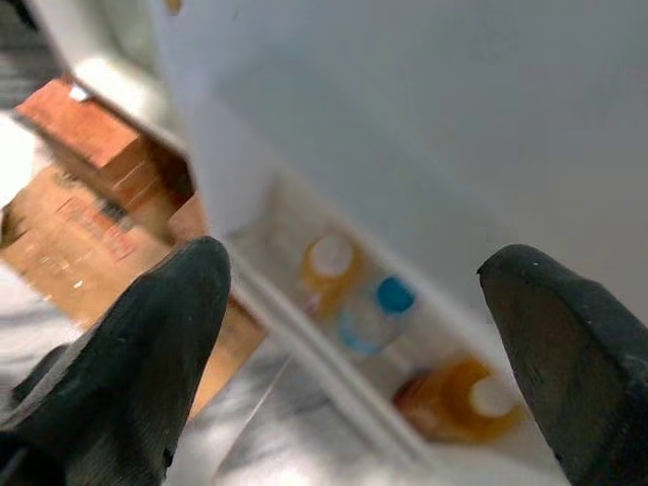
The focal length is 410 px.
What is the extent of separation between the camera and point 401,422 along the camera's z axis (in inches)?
15.12

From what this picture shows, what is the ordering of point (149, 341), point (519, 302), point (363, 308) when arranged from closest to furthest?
point (149, 341)
point (519, 302)
point (363, 308)

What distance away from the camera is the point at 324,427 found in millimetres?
692

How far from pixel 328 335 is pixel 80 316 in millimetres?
546

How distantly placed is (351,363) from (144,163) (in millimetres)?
582

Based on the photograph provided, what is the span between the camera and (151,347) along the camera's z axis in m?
0.063

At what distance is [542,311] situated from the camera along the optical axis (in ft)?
0.253

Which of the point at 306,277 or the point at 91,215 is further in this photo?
the point at 91,215

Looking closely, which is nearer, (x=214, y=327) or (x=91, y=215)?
(x=214, y=327)

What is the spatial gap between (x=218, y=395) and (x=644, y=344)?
0.717 metres

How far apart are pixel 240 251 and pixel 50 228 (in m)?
0.544

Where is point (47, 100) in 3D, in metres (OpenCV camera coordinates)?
(-0.460, -0.227, 0.683)

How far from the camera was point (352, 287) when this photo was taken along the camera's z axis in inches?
13.97

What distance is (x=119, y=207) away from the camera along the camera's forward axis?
806 mm

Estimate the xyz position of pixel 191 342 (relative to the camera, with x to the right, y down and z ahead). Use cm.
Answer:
(-2.5, 2.0, 7.9)

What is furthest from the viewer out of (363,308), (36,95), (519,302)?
(36,95)

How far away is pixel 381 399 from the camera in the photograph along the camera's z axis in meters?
0.396

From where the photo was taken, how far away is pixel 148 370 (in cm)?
6.2

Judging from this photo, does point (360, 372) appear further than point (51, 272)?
No

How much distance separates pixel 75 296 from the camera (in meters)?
0.735

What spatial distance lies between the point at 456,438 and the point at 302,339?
0.161m

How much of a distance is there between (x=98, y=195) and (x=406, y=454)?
72.7cm

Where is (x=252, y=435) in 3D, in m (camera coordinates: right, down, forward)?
(-0.116, 0.327, 0.673)
